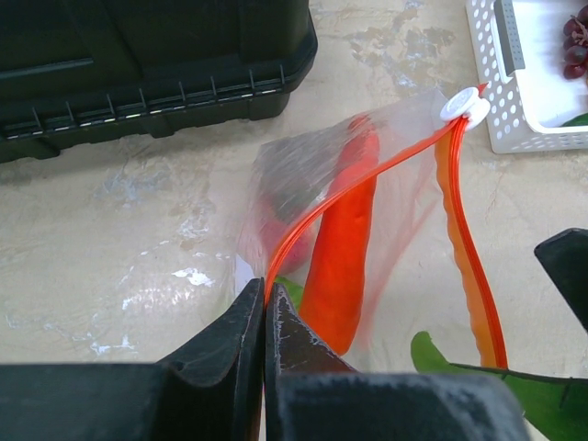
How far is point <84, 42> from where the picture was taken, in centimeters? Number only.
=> 24.8
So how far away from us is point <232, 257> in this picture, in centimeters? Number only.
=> 40.5
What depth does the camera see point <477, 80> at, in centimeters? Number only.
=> 46.4
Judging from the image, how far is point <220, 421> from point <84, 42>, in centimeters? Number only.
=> 27.2
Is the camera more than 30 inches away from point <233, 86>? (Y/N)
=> N.
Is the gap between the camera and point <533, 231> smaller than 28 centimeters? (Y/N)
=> N.
